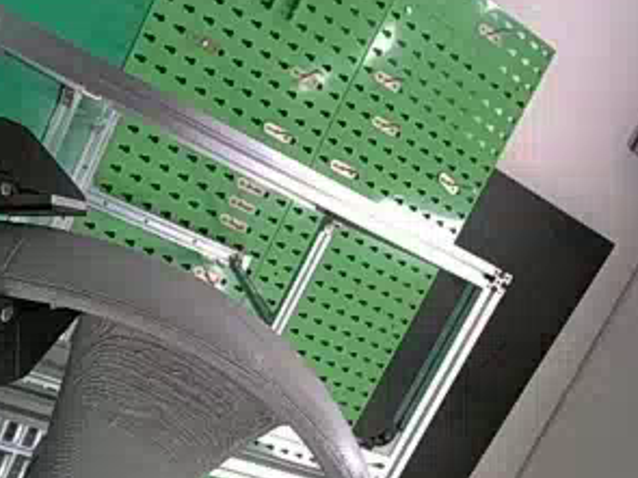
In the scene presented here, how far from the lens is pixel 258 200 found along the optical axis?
1.185 metres

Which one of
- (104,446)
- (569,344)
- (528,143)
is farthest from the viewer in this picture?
(569,344)

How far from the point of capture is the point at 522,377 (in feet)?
5.660

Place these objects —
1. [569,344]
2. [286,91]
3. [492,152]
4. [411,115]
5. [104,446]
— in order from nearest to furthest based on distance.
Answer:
[104,446] → [286,91] → [411,115] → [492,152] → [569,344]

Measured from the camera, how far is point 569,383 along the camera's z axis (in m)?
1.835

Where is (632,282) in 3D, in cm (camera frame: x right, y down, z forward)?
(115.0, 16.1, 183.5)

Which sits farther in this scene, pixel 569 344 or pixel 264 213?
pixel 569 344

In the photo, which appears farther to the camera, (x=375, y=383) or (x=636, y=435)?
(x=636, y=435)

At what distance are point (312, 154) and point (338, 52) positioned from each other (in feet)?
0.840

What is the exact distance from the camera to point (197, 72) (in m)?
1.074

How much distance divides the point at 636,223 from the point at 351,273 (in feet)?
3.749

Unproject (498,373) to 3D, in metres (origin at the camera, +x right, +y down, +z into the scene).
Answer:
(0.620, 0.469, 1.684)

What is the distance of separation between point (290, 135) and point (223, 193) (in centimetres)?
22.4

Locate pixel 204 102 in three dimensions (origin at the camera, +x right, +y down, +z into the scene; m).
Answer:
(-0.273, -0.323, 1.091)

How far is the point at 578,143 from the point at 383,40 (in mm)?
817

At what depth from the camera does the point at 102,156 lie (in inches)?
40.80

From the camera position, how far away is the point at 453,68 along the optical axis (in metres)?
1.292

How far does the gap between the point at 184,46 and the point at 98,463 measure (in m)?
1.063

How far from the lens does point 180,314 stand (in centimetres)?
13.2

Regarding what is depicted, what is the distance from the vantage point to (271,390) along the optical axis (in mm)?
141

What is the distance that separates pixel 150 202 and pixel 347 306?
60.9cm

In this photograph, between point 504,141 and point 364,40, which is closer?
point 364,40

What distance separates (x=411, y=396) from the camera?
1.412 feet
